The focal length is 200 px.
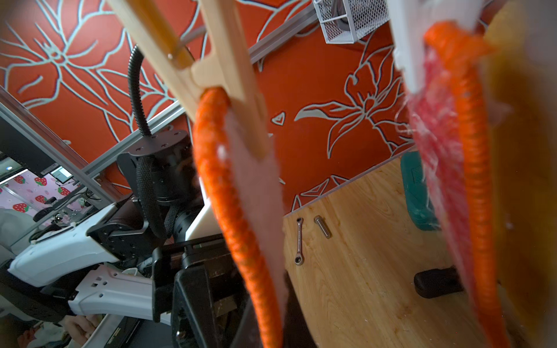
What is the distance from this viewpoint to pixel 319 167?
63.4 cm

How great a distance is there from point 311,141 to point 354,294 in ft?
1.226

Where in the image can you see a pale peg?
(229, 75)

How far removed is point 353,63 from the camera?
0.505m

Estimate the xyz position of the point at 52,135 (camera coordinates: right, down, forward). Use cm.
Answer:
(-57.1, -8.2, 50.4)

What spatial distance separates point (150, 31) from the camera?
0.062 m

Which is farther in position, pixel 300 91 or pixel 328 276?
pixel 300 91

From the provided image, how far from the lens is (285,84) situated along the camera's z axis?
512 millimetres

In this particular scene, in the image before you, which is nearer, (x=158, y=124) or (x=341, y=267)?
(x=341, y=267)

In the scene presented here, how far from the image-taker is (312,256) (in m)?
0.480

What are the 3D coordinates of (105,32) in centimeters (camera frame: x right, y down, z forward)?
(-36.8, -28.2, 42.8)

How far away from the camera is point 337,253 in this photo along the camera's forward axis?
1.480 feet

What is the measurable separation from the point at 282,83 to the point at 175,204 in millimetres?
407

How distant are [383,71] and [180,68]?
0.600 meters

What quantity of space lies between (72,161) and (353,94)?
78.0 cm

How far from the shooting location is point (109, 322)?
61.2cm

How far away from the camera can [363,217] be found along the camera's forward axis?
0.483 m

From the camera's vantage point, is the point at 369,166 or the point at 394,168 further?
the point at 369,166
